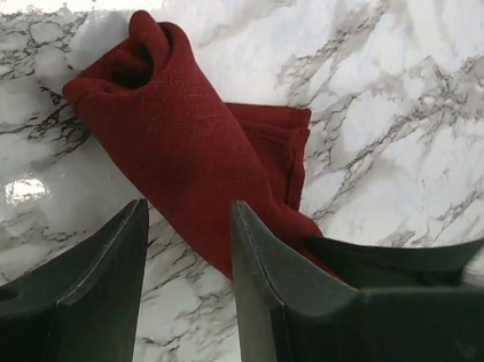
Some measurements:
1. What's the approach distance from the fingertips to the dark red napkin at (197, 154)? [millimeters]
52
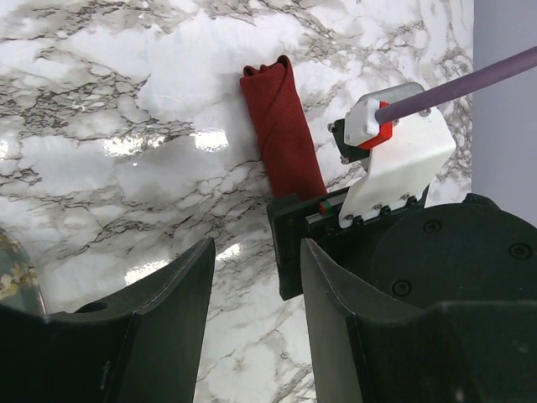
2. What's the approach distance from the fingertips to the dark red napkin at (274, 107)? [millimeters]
168
